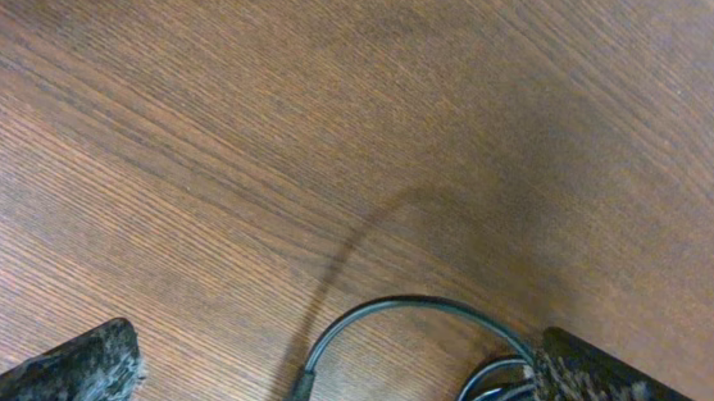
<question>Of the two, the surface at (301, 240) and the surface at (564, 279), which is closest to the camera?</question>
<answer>The surface at (301, 240).</answer>
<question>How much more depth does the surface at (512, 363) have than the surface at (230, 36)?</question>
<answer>It's 5 cm deeper.</answer>
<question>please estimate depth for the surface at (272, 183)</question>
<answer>Looks like 21 cm.</answer>
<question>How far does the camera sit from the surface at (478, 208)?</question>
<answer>Somewhere near 24 cm.</answer>
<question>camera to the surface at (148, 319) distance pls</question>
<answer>That's 20 cm.</answer>
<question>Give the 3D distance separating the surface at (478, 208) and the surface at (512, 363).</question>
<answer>It comes to 10 cm.</answer>
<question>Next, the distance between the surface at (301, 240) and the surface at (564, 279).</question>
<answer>Just about 16 cm.</answer>
